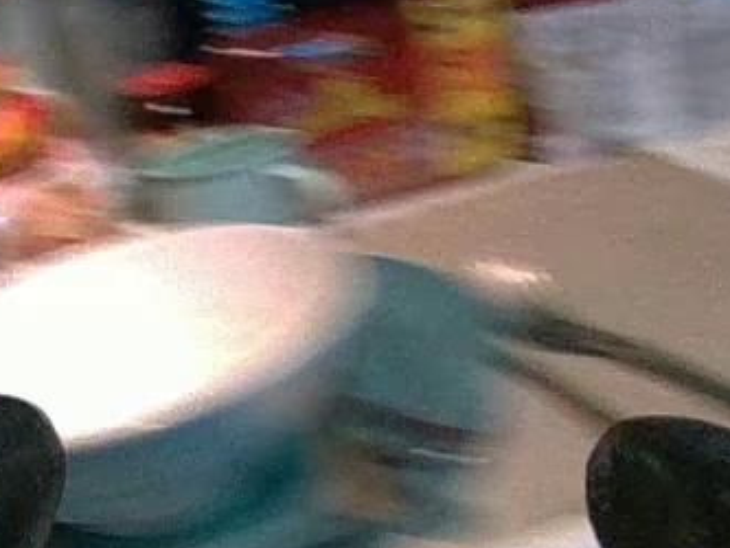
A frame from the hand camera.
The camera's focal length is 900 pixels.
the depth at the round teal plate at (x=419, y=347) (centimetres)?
Around 33.9 centimetres
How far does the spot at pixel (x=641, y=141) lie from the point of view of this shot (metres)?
Around 0.590 metres
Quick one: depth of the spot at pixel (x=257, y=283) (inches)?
Around 12.7 inches
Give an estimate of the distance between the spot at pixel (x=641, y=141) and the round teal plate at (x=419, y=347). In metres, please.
Around 0.311 metres
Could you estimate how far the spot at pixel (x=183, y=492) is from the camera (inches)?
Around 9.2 inches
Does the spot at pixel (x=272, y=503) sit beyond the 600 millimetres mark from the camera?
No
